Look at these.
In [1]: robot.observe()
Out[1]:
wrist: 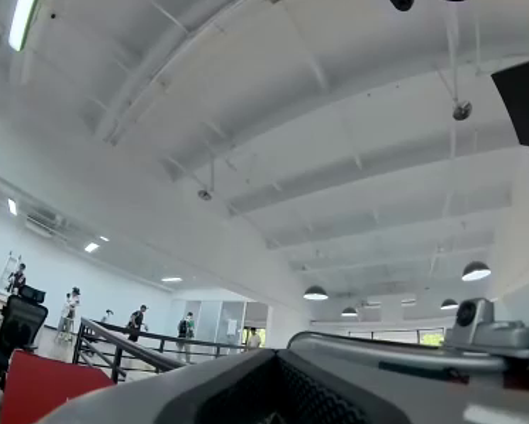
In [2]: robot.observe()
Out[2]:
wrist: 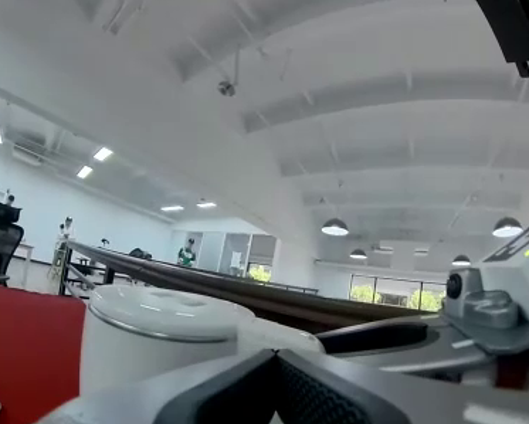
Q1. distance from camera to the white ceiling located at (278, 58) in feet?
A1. 7.8 ft

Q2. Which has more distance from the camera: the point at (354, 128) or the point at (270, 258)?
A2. the point at (270, 258)

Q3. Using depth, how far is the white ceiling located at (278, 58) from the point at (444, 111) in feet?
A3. 7.5 ft

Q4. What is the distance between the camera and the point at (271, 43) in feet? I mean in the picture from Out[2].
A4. 6.7 ft

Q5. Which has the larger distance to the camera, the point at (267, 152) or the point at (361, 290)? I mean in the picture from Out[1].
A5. the point at (361, 290)

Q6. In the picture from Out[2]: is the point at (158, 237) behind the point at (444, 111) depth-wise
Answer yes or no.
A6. yes

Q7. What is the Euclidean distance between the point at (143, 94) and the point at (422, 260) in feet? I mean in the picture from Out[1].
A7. 20.4 ft

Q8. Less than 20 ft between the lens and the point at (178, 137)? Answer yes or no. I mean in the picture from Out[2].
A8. yes

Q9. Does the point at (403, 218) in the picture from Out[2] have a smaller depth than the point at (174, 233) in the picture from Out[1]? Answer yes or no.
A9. no

